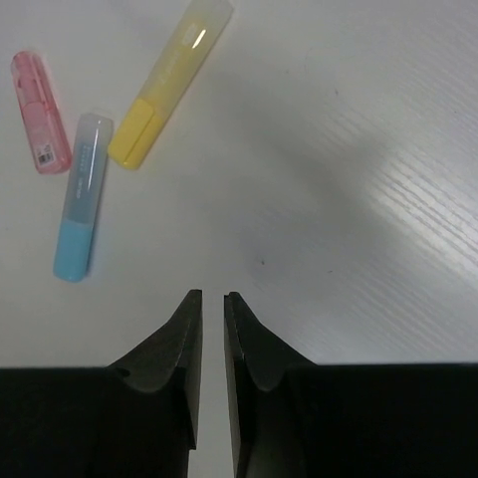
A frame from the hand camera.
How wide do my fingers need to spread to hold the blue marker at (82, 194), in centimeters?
2.4 centimeters.
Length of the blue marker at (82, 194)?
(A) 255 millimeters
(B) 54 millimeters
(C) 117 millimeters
(C) 117 millimeters
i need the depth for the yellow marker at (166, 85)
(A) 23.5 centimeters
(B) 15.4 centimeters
(A) 23.5 centimeters
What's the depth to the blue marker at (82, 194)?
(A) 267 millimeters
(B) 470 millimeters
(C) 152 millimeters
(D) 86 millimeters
(A) 267 millimeters
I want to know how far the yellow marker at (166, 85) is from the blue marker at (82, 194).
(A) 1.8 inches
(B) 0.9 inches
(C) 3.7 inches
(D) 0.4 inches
(C) 3.7 inches
